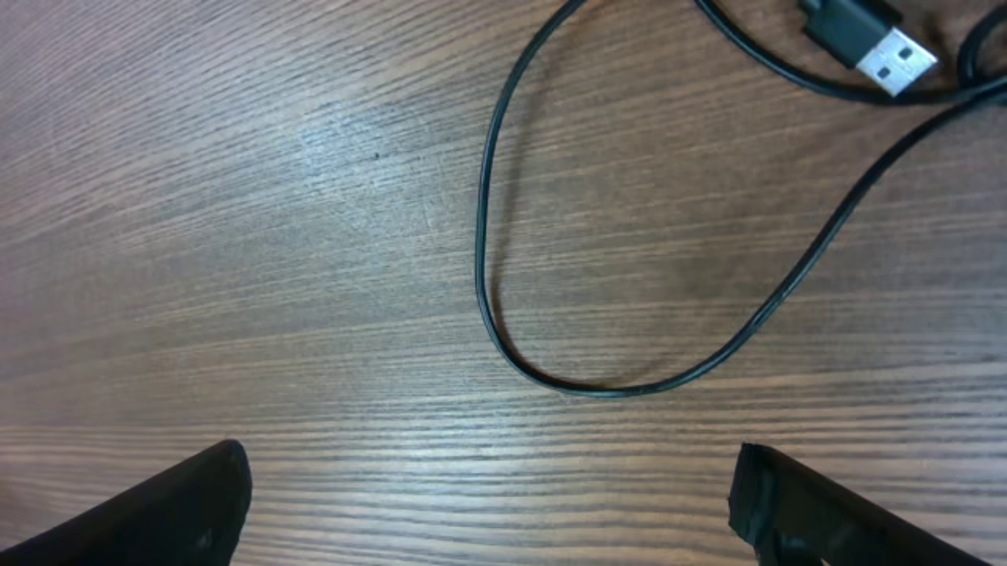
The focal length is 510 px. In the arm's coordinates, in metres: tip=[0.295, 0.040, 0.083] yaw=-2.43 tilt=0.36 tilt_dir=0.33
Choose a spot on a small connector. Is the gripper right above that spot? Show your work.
Small connector: at (852, 24)
Spot straight below the gripper: (588, 307)
Gap right in the picture ≈ 0.062 m
Gap up in the picture ≈ 0.086 m
Picture right, in the arm's axes = (cos(yaw), sin(yaw)) = (cos(-2.43), sin(-2.43)) = (-0.757, -0.653)
Picture up, in the arm's axes = (-sin(yaw), cos(yaw)) = (0.653, -0.757)
Move = gap right × picture right + gap up × picture up = 0.062 × (-0.757, -0.653) + 0.086 × (0.653, -0.757) = (0.009, -0.106) m
Target = tip + move = (0.295, 0.040) + (0.009, -0.106) = (0.304, -0.066) m
Distance to move = √(0.009² + (-0.106)²) = 0.106 m
Lined up (within 0.02 m)? 0.106 ≥ 0.02, so no
